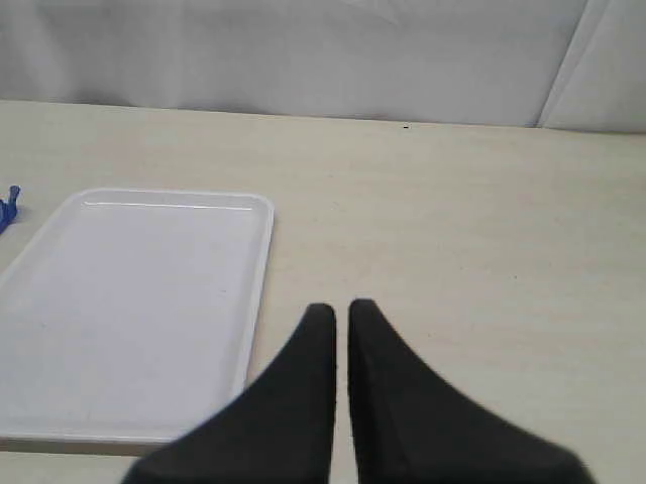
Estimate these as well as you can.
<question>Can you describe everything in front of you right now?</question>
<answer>I see a pale wooden-looking tabletop with a shallow, empty white tray on the left and a small blue object partly visible at the left edge. The right side of the table is mostly bare, and a grey-white surface runs along the back. The dark jaws of my gripper reach in from the bottom of the view.</answer>
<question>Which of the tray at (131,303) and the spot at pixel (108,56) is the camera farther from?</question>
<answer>spot at pixel (108,56)</answer>
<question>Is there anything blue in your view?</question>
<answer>Yes, part of a small blue object is visible at the left edge.</answer>
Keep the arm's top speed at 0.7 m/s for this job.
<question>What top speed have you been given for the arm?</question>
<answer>The arm's top speed is set to 0.7 m/s.</answer>
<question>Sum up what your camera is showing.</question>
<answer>My camera shows a white, empty tray on a light-coloured table, with a bit of something blue at the left edge and my dark gripper jaws at the bottom.</answer>
